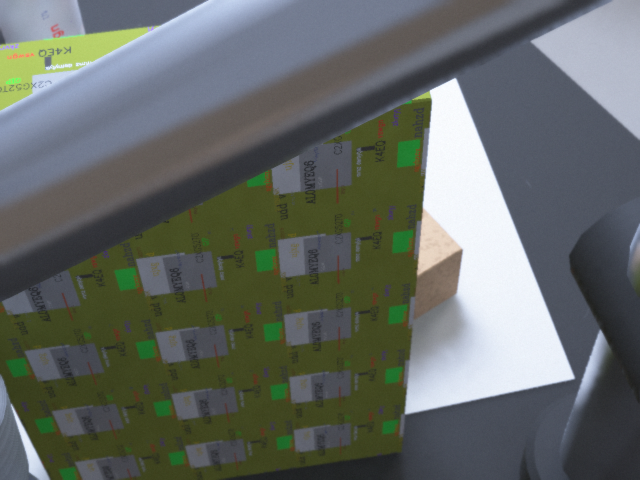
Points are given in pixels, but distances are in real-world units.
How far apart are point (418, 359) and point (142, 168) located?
0.406m

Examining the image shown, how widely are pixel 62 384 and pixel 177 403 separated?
0.195 ft

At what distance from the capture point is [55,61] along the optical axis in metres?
0.423

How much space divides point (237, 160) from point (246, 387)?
27.4 centimetres

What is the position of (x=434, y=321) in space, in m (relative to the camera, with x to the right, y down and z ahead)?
(0.069, 0.049, 0.695)

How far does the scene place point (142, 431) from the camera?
1.899 ft

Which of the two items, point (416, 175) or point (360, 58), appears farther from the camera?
point (416, 175)

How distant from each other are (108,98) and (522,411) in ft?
1.387

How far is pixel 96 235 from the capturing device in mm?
311

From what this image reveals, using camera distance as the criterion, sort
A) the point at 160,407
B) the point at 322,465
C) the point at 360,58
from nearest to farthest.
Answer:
the point at 360,58 < the point at 160,407 < the point at 322,465

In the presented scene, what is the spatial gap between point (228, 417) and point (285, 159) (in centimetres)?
29.6

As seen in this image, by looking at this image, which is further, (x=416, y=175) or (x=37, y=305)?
(x=37, y=305)

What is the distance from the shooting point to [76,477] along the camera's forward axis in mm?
610

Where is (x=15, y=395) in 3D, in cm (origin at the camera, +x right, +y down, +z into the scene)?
(-14.0, 7.2, 53.1)

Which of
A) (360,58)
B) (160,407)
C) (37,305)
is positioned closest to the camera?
(360,58)

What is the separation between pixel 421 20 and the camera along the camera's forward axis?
0.928 feet

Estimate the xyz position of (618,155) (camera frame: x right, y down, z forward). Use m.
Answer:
(0.199, -0.056, 0.769)

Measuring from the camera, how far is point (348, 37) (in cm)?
28.5

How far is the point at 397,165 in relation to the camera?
0.437 meters

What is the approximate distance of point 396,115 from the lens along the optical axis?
0.413 meters

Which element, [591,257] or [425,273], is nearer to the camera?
[591,257]

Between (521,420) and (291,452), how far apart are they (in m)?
0.135

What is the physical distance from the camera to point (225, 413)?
577 millimetres
